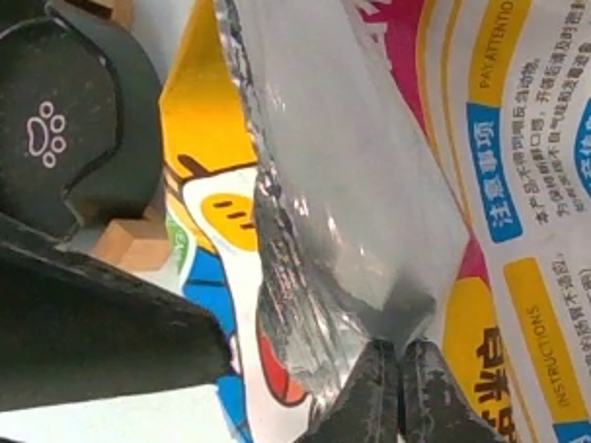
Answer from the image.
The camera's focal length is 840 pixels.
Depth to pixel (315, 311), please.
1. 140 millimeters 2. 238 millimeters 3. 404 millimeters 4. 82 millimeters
1. 140 millimeters
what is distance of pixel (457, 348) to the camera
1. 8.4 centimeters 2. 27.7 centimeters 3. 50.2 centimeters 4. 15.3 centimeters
4. 15.3 centimeters
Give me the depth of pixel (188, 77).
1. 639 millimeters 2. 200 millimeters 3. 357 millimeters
2. 200 millimeters
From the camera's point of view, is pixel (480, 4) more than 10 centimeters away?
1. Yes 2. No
1. Yes
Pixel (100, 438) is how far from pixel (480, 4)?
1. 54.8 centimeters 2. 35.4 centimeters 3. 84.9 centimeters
2. 35.4 centimeters
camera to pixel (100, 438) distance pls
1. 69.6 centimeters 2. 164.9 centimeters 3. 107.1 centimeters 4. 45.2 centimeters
4. 45.2 centimeters
